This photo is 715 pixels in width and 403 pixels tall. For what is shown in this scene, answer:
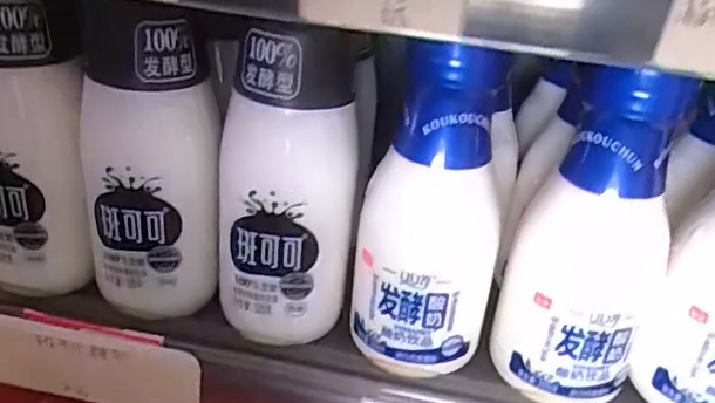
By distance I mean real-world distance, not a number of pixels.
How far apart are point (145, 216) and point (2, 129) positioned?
95 millimetres

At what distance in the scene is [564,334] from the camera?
26.5cm

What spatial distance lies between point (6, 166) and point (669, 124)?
0.891 feet

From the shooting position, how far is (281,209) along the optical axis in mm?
266

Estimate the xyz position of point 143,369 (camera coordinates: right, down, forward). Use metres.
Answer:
(-0.102, 0.080, 0.311)

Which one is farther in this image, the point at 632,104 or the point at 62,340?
the point at 62,340

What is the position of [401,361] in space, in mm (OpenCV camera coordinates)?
(19, 71, 289)

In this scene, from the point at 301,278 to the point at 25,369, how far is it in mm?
154

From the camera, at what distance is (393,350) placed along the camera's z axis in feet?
0.94

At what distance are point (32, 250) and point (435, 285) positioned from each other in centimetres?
18.9

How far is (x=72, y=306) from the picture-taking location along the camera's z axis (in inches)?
12.57

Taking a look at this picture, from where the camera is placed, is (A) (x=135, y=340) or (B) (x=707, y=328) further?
(A) (x=135, y=340)

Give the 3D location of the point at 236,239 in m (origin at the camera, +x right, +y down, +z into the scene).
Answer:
(-0.052, 0.016, 0.279)

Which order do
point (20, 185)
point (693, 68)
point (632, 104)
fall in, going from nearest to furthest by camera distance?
point (693, 68)
point (632, 104)
point (20, 185)

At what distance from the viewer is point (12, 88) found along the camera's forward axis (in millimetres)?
282

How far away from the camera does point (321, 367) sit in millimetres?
297

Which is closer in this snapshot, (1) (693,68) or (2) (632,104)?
(1) (693,68)

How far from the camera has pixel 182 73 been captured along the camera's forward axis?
270 millimetres

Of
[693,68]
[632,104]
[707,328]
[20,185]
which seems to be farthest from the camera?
[20,185]

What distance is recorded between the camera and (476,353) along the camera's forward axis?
0.30 m

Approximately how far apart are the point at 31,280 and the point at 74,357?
43mm

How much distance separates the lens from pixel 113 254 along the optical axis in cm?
29.2

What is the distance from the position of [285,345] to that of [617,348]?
14.5 centimetres
